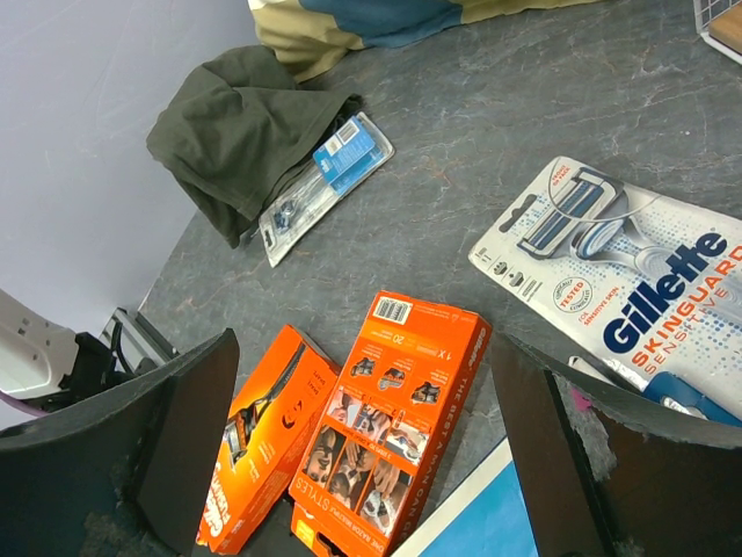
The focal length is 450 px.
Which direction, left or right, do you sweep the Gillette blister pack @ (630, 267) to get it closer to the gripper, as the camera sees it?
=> Left
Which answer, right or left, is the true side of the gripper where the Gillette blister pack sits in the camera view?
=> Right
